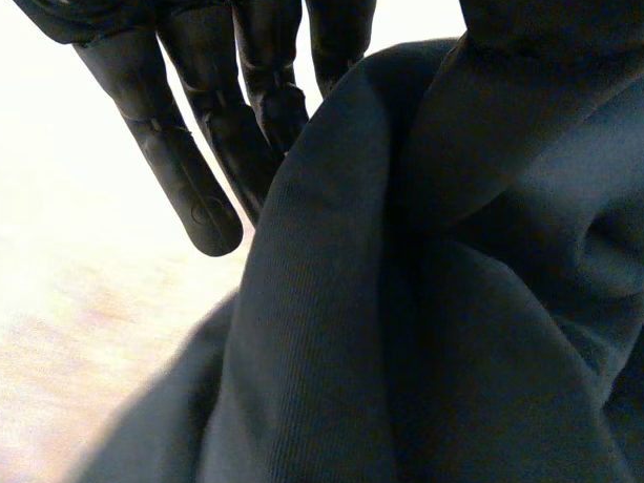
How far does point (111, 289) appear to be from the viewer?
0.579 meters

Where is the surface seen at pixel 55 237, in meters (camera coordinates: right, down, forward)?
(-0.375, -0.005, 0.576)

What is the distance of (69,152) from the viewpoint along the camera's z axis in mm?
602

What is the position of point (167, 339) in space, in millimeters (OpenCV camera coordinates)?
(-219, 139, 583)

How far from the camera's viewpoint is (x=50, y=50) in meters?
0.625

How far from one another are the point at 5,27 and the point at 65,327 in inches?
18.01

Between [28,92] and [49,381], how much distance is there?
0.417 metres

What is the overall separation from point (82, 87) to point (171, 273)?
1.041 ft

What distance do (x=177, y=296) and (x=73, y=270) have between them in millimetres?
145

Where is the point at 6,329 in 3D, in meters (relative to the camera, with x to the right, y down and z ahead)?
(-0.418, 0.116, 0.542)

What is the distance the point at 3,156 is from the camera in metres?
0.581

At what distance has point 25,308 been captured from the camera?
0.552 meters

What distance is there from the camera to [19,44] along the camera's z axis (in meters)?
0.616

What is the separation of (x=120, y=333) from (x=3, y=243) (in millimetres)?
200

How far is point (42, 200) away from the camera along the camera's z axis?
0.582m

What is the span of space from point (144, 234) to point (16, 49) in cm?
33.9

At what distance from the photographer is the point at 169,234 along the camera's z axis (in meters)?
0.611

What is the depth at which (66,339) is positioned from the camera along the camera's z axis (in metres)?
0.555
